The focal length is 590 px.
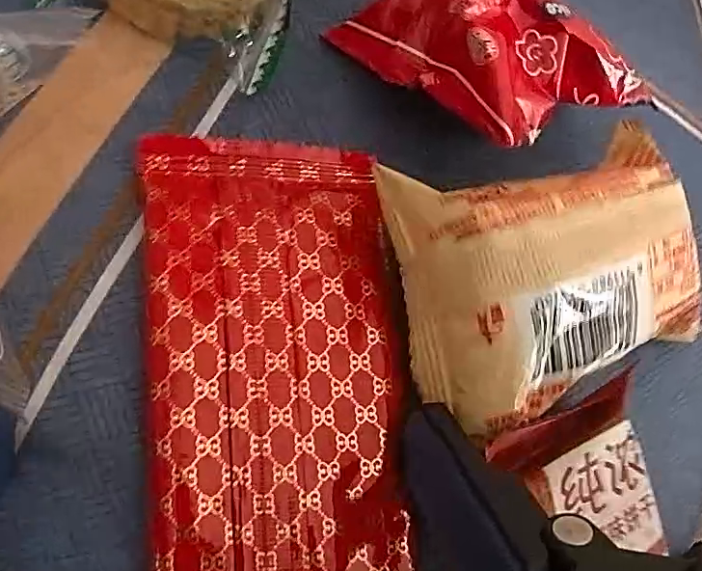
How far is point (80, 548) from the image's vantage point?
0.100m

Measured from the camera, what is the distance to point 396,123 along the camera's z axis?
162 millimetres

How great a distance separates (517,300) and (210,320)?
0.061 m

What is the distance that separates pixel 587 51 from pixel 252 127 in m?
0.094

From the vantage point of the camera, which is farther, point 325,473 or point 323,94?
point 323,94

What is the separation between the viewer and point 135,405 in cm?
11.5

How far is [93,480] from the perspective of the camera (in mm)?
106

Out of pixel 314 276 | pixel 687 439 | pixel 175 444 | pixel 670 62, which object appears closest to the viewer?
pixel 175 444

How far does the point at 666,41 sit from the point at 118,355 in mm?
266

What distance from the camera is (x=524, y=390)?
0.112 metres

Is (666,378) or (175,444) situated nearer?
(175,444)

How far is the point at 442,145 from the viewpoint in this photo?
164 mm

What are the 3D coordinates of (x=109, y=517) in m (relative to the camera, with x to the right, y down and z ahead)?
(-0.046, 0.047, 0.105)

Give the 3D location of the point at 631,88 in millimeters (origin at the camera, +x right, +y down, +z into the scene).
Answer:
(84, -54, 152)

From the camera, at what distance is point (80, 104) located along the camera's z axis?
13.5 cm

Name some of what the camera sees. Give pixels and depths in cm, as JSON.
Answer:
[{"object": "patterned red packet", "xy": [272, 402], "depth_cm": 11.5}, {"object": "crumpled red pouch", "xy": [487, 45], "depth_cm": 13.3}, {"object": "beige barcode packet", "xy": [545, 267], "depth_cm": 11.5}]

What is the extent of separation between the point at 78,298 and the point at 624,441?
0.127 m

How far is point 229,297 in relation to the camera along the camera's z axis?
121mm
